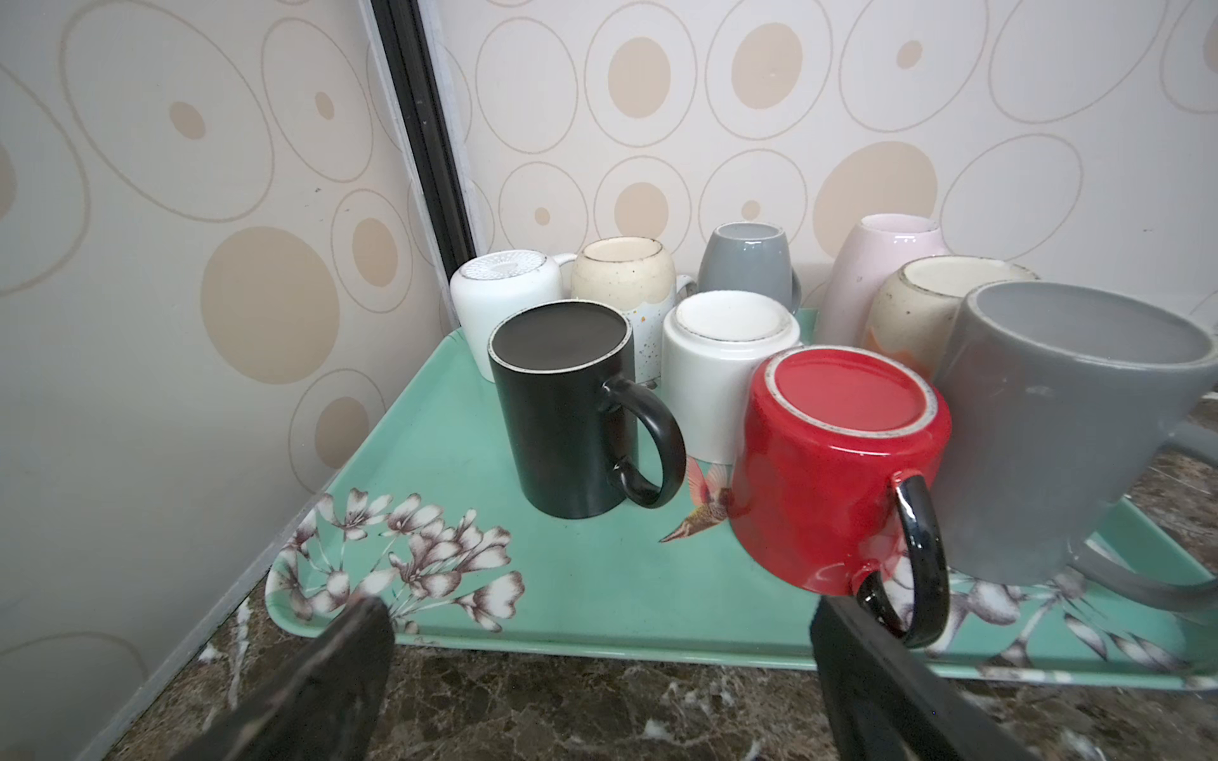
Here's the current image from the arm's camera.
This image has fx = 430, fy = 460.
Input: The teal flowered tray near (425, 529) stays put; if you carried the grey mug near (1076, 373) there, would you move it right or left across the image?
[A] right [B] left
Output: B
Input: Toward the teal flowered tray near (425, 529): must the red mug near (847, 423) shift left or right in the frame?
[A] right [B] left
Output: B
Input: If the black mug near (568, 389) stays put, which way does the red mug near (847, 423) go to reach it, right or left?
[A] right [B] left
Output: B
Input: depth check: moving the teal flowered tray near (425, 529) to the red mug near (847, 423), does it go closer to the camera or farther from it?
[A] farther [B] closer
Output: B
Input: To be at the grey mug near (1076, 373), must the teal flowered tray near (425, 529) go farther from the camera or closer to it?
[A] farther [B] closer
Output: B
